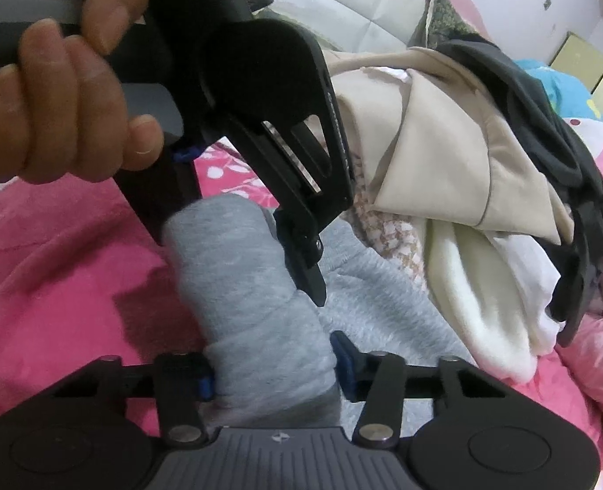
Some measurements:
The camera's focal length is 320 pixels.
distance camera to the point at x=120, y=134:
3.5 in
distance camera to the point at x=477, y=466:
1.7 in
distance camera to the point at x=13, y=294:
4.8 in
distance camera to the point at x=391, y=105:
10.9 in
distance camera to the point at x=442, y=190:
10.0 in
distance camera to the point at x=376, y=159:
10.7 in
